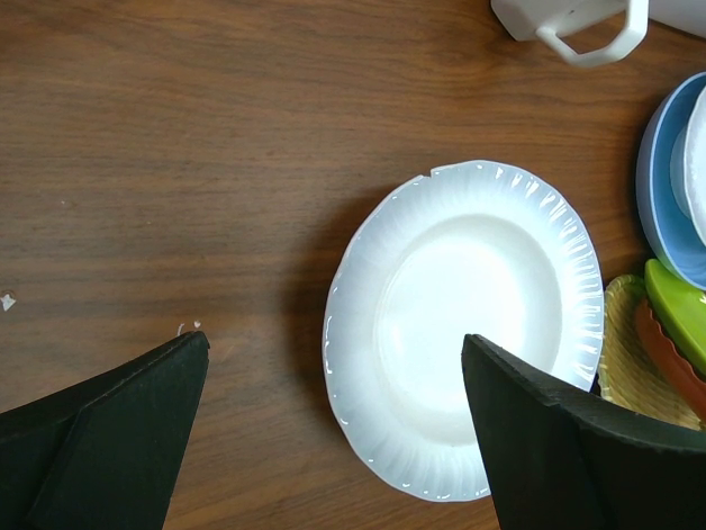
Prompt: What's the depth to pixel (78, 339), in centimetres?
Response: 22.1cm, roughly.

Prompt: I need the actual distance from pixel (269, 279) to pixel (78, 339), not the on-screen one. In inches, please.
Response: Just about 4.0in.

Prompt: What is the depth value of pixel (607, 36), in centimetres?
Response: Pixel (607, 36) sits about 37.0cm away.

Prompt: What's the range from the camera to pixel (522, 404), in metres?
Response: Depth: 0.095m.

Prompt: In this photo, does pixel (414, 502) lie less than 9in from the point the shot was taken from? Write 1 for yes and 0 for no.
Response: 0

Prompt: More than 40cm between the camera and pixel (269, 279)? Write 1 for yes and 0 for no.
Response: 0

